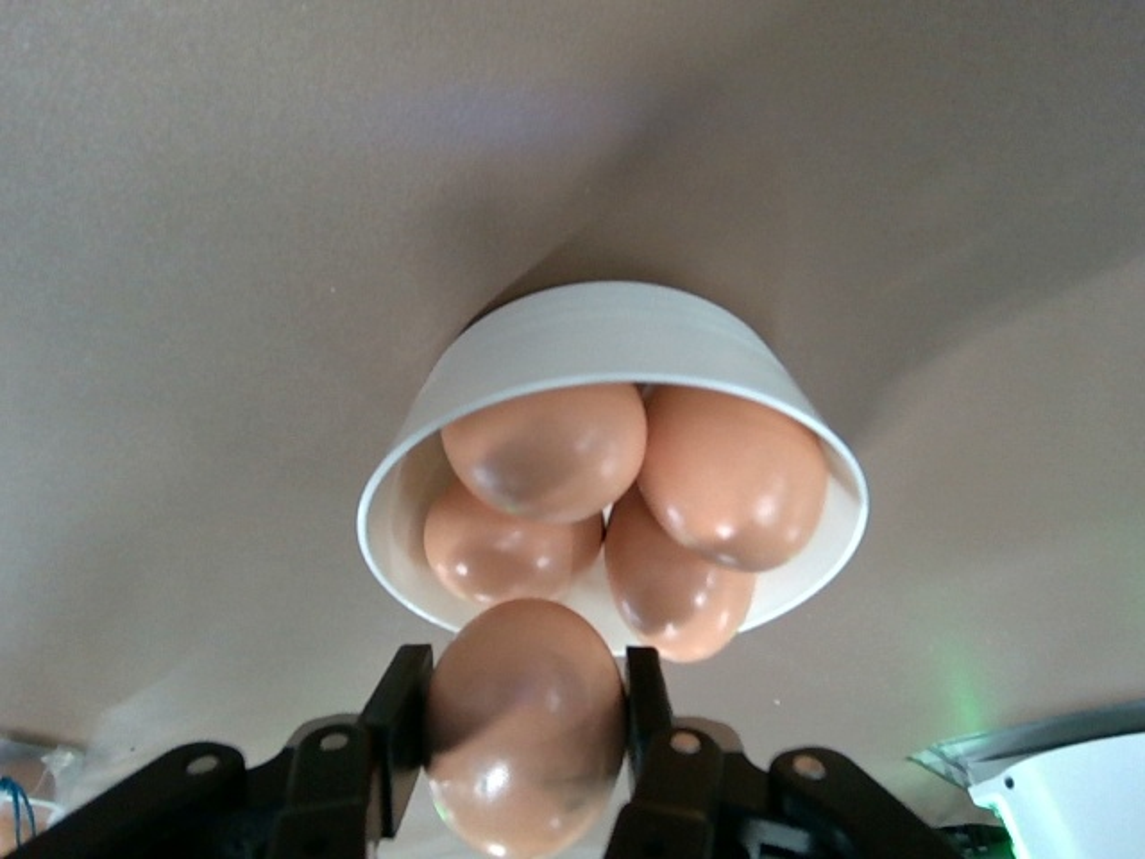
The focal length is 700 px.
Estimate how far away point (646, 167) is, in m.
0.141
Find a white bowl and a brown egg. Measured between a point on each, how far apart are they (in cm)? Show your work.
White bowl: pixel (585, 331), depth ~ 13.6 cm
Brown egg: pixel (550, 455), depth ~ 13.4 cm
Difference across the image ~ 2.5 cm
Depth difference = 13.6 - 13.4 = 0.2 cm
Straight-line distance = sqrt(difference across the image**2 + depth difference**2) = sqrt(2.5**2 + 0.2**2) = 2.5 cm
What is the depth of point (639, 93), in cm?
13.0
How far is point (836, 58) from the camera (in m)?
0.126
